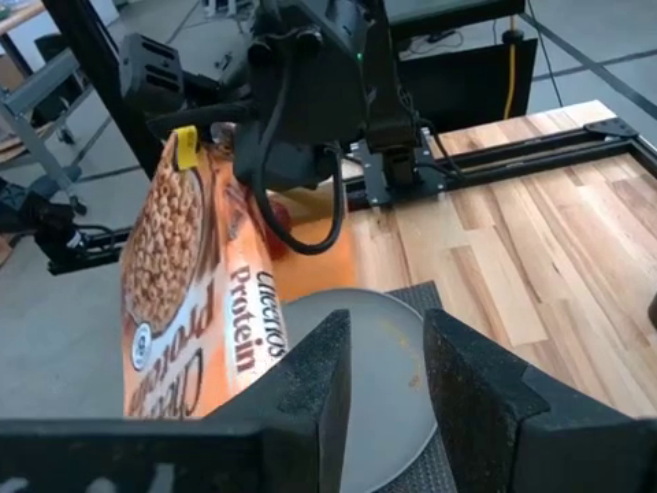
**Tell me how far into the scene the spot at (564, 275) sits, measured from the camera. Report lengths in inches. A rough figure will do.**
about 22 in

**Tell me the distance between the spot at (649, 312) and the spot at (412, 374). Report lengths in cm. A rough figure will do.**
about 27 cm

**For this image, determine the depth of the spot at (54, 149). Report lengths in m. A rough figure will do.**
about 3.27 m

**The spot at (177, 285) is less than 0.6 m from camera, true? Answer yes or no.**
yes

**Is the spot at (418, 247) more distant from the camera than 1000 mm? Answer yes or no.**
no

